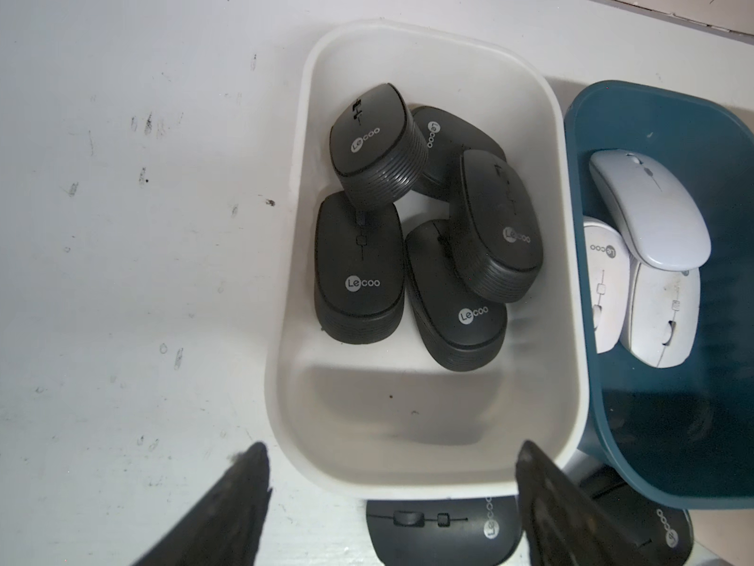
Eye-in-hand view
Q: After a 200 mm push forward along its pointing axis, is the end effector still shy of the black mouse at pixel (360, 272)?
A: No
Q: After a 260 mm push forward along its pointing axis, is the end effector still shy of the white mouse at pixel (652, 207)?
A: No
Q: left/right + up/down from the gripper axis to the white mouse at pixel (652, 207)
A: Right by 186 mm; up by 27 mm
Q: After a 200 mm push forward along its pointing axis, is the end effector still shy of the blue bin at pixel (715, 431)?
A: No
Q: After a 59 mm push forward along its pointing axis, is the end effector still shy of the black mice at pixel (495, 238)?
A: Yes
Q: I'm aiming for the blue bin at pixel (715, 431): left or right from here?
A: Right
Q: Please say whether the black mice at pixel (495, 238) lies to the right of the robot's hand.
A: Yes
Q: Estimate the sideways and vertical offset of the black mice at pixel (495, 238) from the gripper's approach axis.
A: Right by 60 mm; up by 24 mm
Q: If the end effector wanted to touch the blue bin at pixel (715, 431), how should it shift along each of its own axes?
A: Right by 237 mm; down by 110 mm; forward by 96 mm
